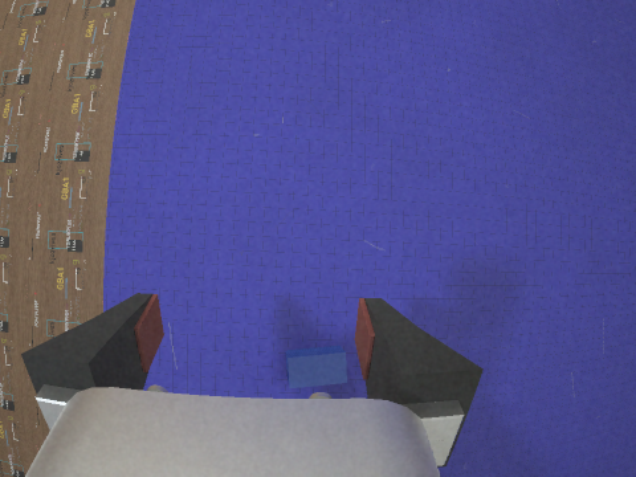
- the block seen at column 316, row 366 camera range (centimeters): 24
- pixel column 431, row 16 → the block seen at column 316, row 366 length (centimeters): 26
- pixel column 195, row 16 depth estimate (centimeters): 25
- depth of pixel column 539, row 433 (centimeters): 28
